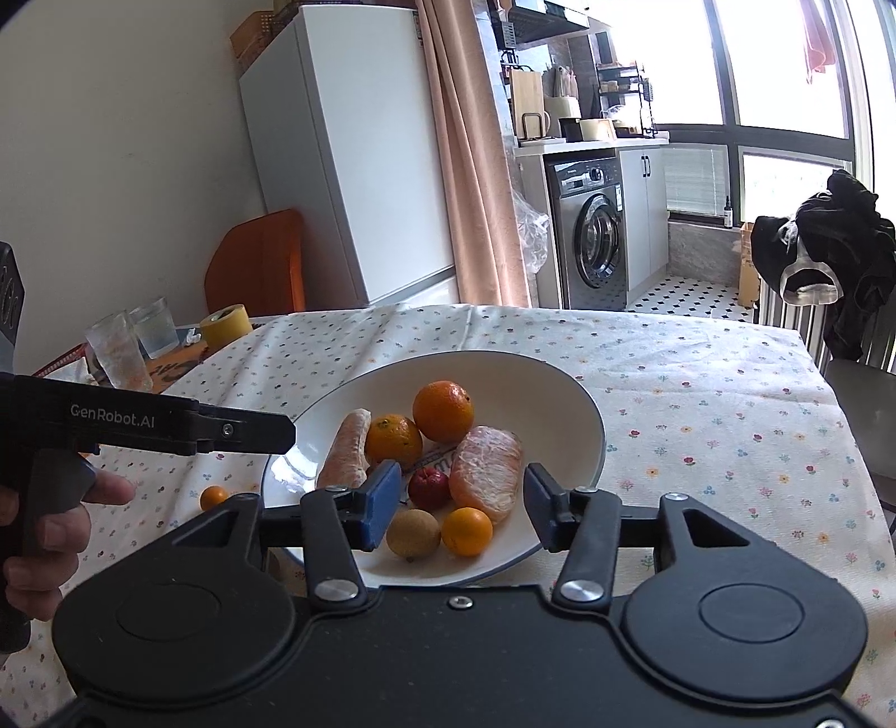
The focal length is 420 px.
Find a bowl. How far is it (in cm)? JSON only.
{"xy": [524, 395], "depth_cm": 28.7}
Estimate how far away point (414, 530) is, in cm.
19.9
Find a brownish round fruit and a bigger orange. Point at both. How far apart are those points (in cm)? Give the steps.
Brownish round fruit: pixel (393, 438), depth ≈ 25.4 cm
Bigger orange: pixel (443, 405), depth ≈ 26.7 cm
Offset in the image plane ≈ 3.6 cm
Depth offset = 26.7 - 25.4 = 1.3 cm
Straight-line distance = √(offset in the image plane² + depth offset²) = √(3.6² + 1.3²) = 3.8 cm
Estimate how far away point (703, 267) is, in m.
2.31
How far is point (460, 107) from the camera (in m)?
1.07
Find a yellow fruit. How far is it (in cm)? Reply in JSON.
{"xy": [465, 529], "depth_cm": 19.3}
